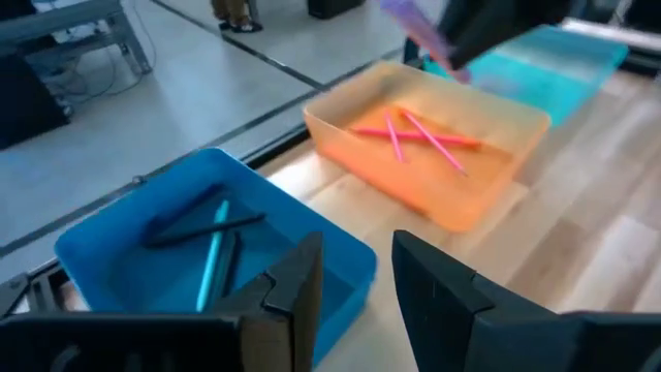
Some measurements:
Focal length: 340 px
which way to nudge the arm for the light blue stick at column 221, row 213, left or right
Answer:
left
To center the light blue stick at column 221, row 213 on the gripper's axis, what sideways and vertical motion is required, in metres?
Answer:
0.144m to the left / 0.108m down
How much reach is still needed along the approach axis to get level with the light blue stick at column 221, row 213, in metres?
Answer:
~0.269m
